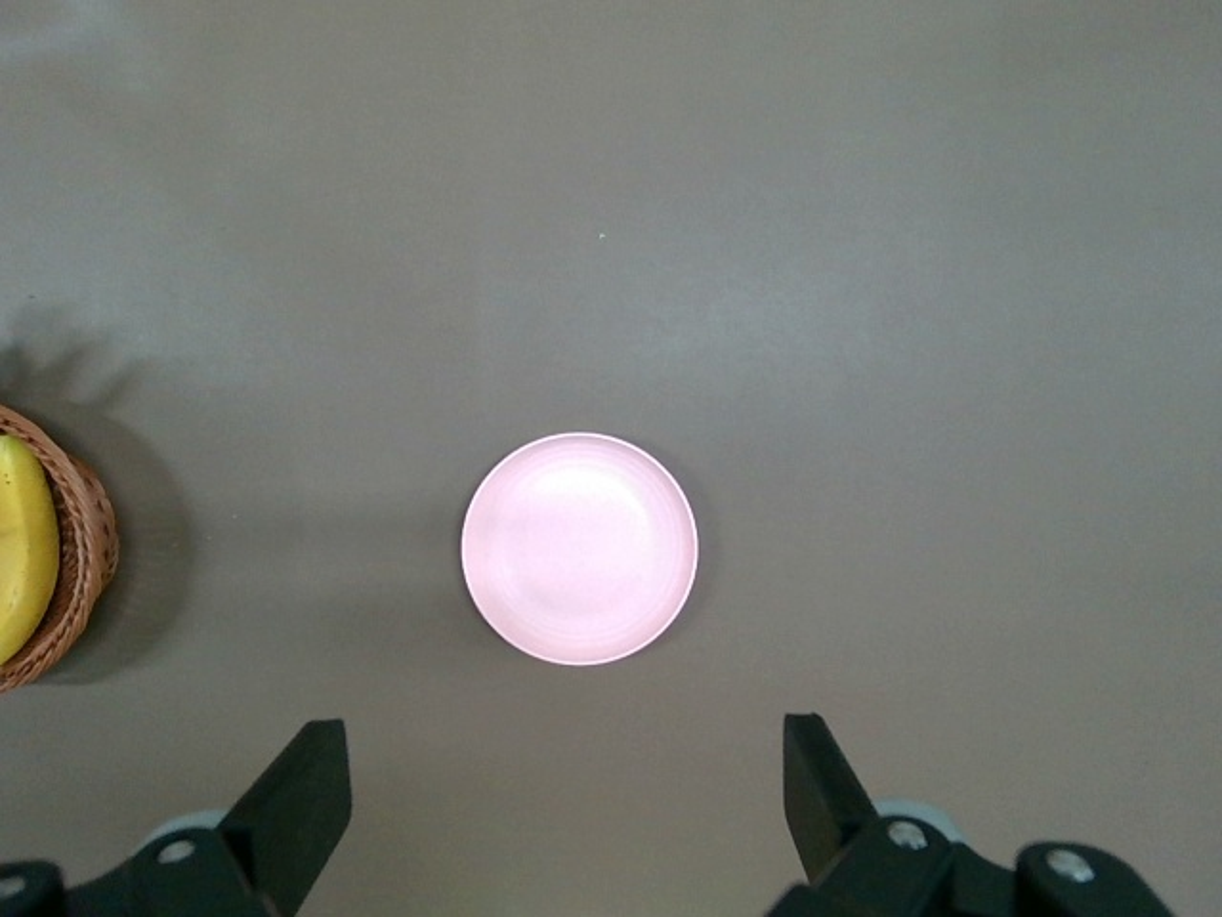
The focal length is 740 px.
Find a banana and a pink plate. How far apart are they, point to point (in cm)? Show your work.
Banana: pixel (27, 511), depth ≈ 57.6 cm
Pink plate: pixel (579, 530), depth ≈ 63.3 cm
Difference across the image ≈ 43.3 cm
Depth difference = 63.3 - 57.6 = 5.7 cm
Total distance = √(difference across the image² + depth difference²) = √(43.3² + 5.7²) = 43.7 cm
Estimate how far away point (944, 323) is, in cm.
62.8
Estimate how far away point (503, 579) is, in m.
0.633
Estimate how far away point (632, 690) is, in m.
0.653
